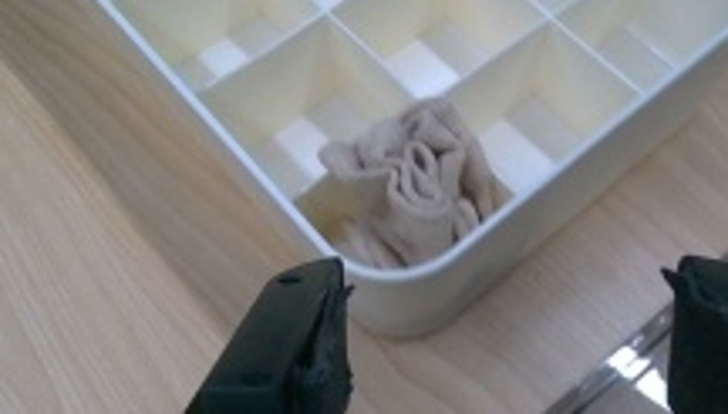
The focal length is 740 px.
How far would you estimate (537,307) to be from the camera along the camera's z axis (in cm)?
27.5

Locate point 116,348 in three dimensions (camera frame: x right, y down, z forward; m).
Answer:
(-0.091, 0.053, 0.282)

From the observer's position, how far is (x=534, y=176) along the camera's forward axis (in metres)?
0.300

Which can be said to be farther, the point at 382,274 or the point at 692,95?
the point at 692,95

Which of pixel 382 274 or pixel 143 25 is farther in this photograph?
pixel 143 25

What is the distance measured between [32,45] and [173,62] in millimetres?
69

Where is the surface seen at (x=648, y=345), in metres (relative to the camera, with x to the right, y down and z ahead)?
(0.108, 0.052, 0.264)

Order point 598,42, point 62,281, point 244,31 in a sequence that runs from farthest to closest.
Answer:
point 244,31, point 598,42, point 62,281

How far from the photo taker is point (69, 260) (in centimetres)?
30.1

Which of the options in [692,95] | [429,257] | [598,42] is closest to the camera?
[429,257]

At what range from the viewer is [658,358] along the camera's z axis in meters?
0.262

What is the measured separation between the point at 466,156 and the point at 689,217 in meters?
0.109

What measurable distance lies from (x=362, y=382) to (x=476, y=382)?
0.042m

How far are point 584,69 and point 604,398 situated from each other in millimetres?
126

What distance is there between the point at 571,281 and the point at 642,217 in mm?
42

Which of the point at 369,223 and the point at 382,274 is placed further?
the point at 369,223

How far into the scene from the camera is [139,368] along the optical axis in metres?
0.277

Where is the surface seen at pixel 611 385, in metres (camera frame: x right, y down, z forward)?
(0.091, 0.066, 0.258)

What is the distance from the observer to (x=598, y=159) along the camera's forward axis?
0.791 feet

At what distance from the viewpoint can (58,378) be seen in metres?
0.278

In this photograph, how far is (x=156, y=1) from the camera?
12.20 inches

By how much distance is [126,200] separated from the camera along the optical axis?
1.026ft

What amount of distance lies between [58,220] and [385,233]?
14.5cm
